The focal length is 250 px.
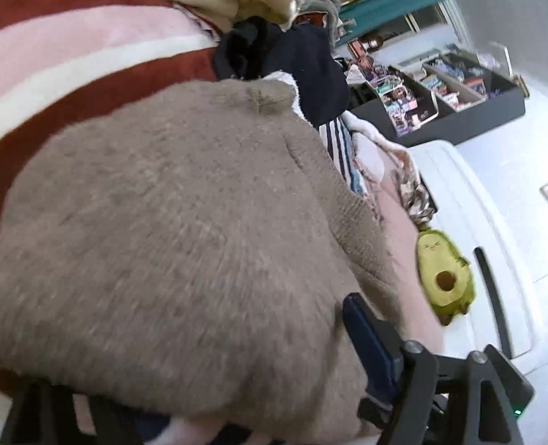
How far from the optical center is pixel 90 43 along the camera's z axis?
0.323 feet

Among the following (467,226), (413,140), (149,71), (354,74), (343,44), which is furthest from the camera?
(343,44)

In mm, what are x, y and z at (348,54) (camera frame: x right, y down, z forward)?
(877, -1913, 2338)

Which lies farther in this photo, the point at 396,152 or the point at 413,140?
the point at 413,140

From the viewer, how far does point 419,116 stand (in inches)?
72.05

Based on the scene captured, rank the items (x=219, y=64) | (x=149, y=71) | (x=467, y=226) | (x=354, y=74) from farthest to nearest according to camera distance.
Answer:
(x=354, y=74), (x=467, y=226), (x=219, y=64), (x=149, y=71)

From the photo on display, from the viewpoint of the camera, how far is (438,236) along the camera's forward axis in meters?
0.870

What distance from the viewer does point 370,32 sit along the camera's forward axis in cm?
213.0

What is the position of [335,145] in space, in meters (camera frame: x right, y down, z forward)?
(0.186, -0.232, 0.724)

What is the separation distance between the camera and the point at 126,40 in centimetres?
12.7

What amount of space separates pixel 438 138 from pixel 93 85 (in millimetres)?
1894

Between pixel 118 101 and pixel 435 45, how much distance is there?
348.0 cm

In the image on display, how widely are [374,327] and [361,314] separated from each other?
0.45 inches

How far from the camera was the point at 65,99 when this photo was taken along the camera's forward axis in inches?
3.23

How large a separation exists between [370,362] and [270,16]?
1.399ft

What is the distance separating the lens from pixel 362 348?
89mm

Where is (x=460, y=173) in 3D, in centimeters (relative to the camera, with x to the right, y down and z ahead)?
(107.6, -28.4, 115.0)

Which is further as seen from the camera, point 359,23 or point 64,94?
point 359,23

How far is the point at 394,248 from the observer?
0.695 meters

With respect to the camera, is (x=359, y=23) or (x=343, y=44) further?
(x=343, y=44)

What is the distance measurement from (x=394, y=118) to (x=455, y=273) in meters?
1.271

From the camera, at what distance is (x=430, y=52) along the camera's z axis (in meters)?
2.046

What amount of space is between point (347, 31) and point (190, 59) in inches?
109.84
